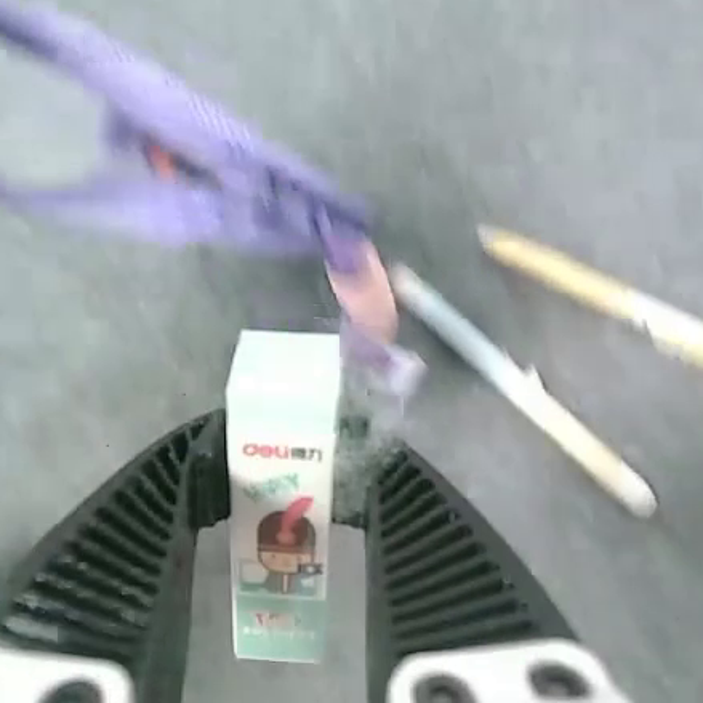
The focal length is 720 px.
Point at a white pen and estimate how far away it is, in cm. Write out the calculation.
Pixel: (522, 386)
Edge pixels: (391, 268), (656, 510)
Apparent span = sqrt((656 - 391)^2 + (510 - 268)^2) = 359 px
True span: about 15.4 cm
Depth = focal length * true span / apparent span = 720 * 15.4 / 359 = 30.9 cm
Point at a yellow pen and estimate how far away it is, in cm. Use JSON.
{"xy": [682, 335], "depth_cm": 31.7}
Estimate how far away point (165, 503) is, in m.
0.110
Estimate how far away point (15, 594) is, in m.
0.090
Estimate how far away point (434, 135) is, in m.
0.367
